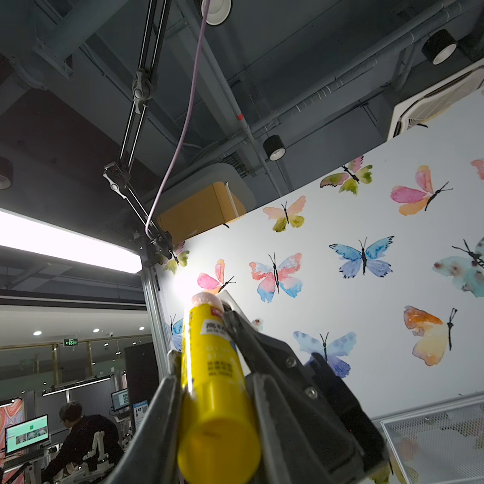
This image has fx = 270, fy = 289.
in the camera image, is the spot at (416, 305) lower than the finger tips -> no
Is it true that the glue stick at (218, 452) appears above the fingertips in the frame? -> no
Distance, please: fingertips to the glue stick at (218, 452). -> 2.4 cm
